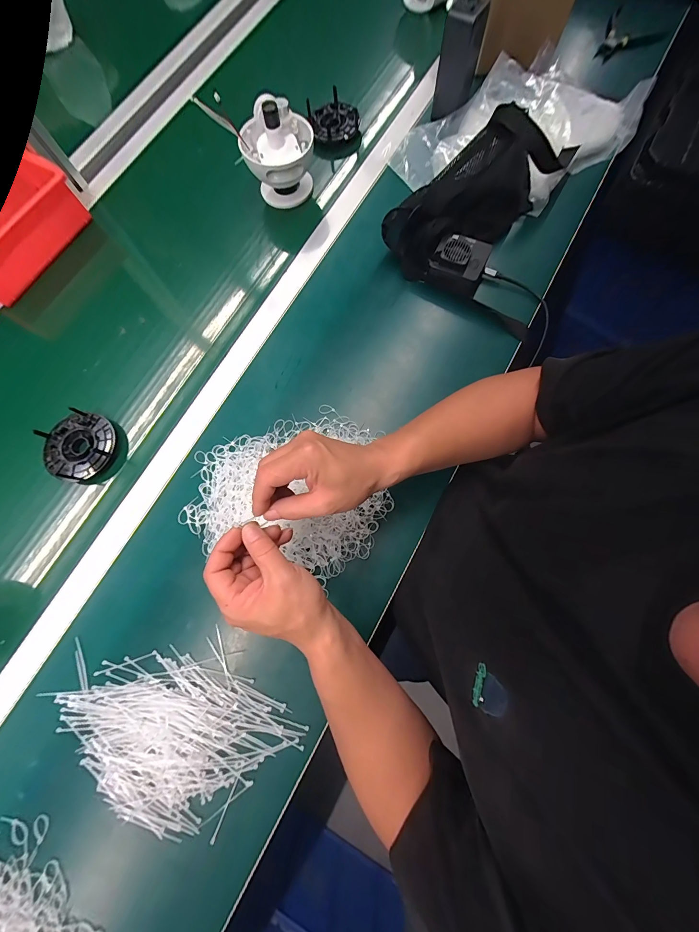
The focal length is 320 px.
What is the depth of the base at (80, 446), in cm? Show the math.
Edge pixels: (33, 434), (125, 434)
Real size ≈ 13.2 cm
Size in pixels = 125 - 33 = 92 px
Distance = focal length · real size / size in pixels = 320 · 13.2 / 92 = 45.9 cm
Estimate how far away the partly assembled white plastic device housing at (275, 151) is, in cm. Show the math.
Edge pixels: (275, 96), (275, 208)
Real size ≈ 18.0 cm
Size in pixels = 208 - 96 = 112 px
Distance = focal length · real size / size in pixels = 320 · 18.0 / 112 = 51.4 cm
